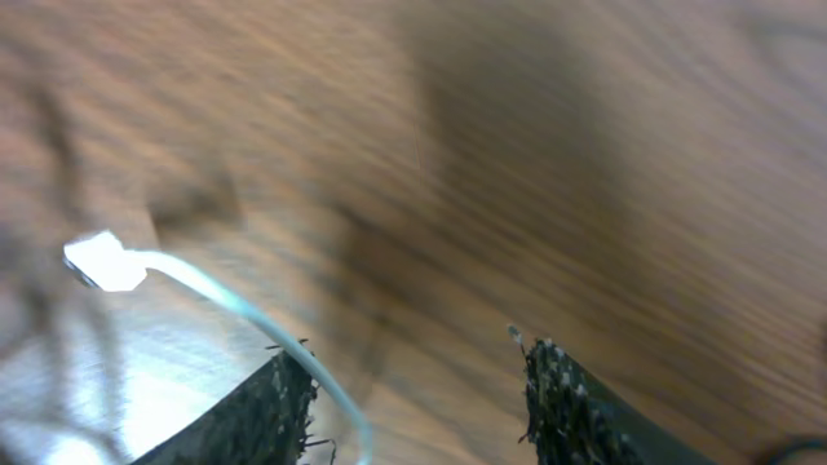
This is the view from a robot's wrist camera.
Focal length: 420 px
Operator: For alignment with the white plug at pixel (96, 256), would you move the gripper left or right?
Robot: left
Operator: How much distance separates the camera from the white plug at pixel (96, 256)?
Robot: 13.4 cm
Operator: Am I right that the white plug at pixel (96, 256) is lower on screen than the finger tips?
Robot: no
